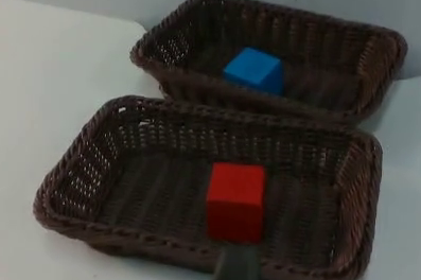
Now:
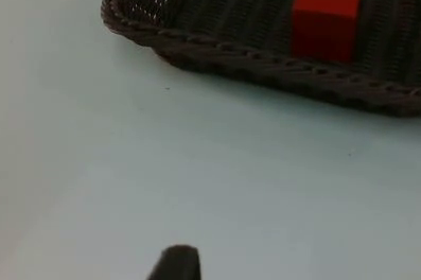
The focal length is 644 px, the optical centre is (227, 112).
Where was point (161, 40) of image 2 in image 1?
[89, 234]
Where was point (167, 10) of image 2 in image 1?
[95, 199]
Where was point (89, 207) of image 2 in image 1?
out of view
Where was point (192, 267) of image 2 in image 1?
on the gripper
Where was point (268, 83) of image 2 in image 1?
[188, 266]
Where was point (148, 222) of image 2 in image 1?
out of view
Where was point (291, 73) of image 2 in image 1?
[205, 260]
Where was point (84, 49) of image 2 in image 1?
[16, 240]
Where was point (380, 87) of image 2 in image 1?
[282, 270]
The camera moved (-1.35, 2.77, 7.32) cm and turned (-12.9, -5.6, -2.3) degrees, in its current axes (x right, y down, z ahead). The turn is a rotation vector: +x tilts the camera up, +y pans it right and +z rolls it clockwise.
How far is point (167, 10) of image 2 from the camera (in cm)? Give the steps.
Match in image 1: (95, 199)
Lens distortion: small
Without the rotation = (95, 199) rotated by (12.9, 5.6, 2.3) degrees = (160, 49)
Parallax in y = 49 - 10 = 39 px
Pixels from centre = 49 - 112 = -63 px
Depth = (focal length * move down - pixels from centre * move ahead) / parallax = (644 * 2.77 - (-63) * 7.32) / 39 = (1783.88 - (-461.16)) / 39 = 2245.04 / 39 = 57.6 cm
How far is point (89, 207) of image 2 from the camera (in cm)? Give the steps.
Match in image 1: out of view, so can't triangulate
Depth by eye ≈ 46.3 cm
